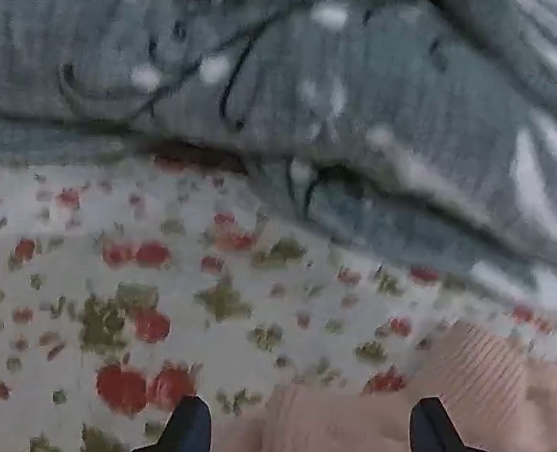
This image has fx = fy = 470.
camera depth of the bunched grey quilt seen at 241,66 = 22.0 cm.
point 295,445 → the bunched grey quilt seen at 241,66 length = 17.2 cm.
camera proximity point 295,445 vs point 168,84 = Point 295,445.
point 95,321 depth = 19.0 cm.
